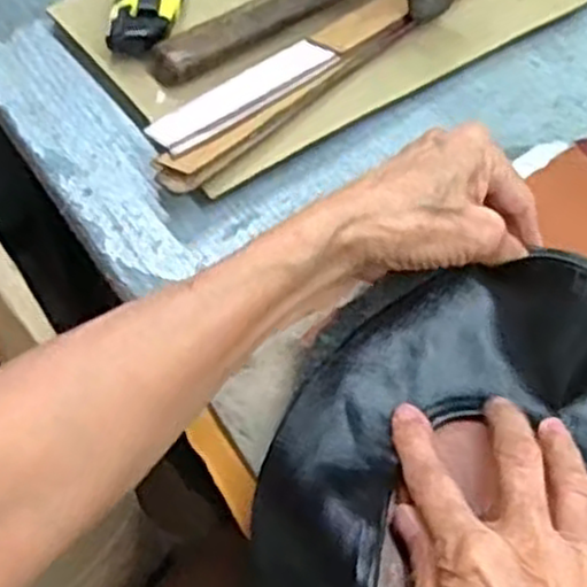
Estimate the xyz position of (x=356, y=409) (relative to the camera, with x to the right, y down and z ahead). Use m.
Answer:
(0.027, 0.050, 0.377)

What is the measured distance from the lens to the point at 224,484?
398 mm

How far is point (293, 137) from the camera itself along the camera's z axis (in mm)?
478

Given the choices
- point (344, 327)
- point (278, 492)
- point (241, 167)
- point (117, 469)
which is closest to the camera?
point (117, 469)

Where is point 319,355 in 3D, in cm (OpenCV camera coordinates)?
(1.2, 2.8, 39.6)

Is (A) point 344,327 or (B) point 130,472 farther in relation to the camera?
(A) point 344,327

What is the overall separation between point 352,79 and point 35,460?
1.020ft

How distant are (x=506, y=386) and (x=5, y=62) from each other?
34.6 cm

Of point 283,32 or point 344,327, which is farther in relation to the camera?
point 283,32

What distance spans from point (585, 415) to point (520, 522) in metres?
0.08

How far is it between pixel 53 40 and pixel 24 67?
26 millimetres

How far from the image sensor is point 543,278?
1.259 ft

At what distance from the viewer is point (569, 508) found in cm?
32.8

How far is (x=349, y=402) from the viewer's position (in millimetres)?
380

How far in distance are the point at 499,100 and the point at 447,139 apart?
161 millimetres

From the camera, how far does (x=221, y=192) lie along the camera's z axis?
46.5cm

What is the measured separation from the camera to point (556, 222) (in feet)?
1.44

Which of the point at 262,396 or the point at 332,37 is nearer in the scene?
the point at 262,396

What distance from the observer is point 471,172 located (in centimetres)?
37.0

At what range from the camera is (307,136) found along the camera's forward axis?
48.1 cm

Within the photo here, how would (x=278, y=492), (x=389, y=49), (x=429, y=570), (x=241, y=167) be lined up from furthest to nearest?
1. (x=389, y=49)
2. (x=241, y=167)
3. (x=278, y=492)
4. (x=429, y=570)

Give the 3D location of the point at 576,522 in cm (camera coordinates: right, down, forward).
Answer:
(10.5, 8.5, 32.4)

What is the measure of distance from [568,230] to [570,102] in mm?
122
